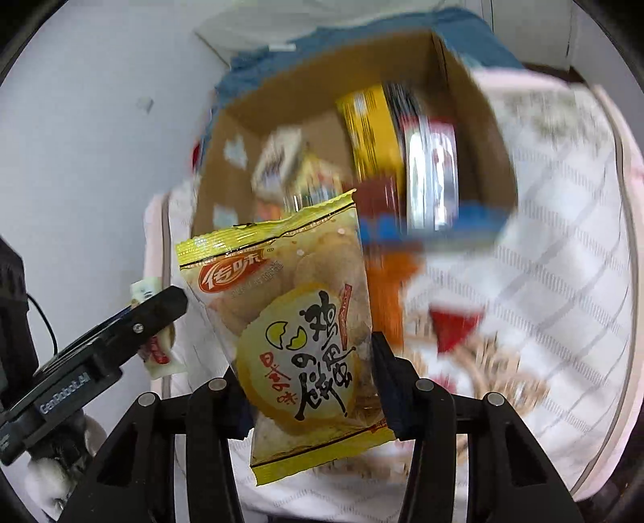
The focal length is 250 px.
What's the depth to the yellow cracker packet seen at [294, 334]? Reply in plain English. -> The distance between the lens and the yellow cracker packet seen at [294, 334] is 81mm.
Could you tell me how far apart the spot at pixel [150, 146] and the yellow cracker packet seen at [294, 334] really are? Reply in plain English. -> distance from the spot at pixel [150, 146] to the yellow cracker packet seen at [294, 334] is roughly 1058mm
How much is the distance from the spot at pixel [529, 328] to the spot at pixel [284, 443]? Reply in plain English. -> The distance from the spot at pixel [529, 328] to the spot at pixel [284, 443] is 255mm.
What distance is the spot at pixel [242, 143] from the camera at? Reply in plain English. -> Looking through the camera, the spot at pixel [242, 143] is about 355mm away.
Need depth of the spot at pixel [147, 155] from the camera. Reply in plain English. -> The camera is separated from the spot at pixel [147, 155] by 715mm.
What is the depth value of the spot at pixel [150, 146]? Reply in plain English. -> Seen from the camera, the spot at pixel [150, 146] lies at a depth of 722mm.
From the camera's viewpoint, is the spot at pixel [248, 127] closer in than the spot at pixel [397, 318]? -> nope
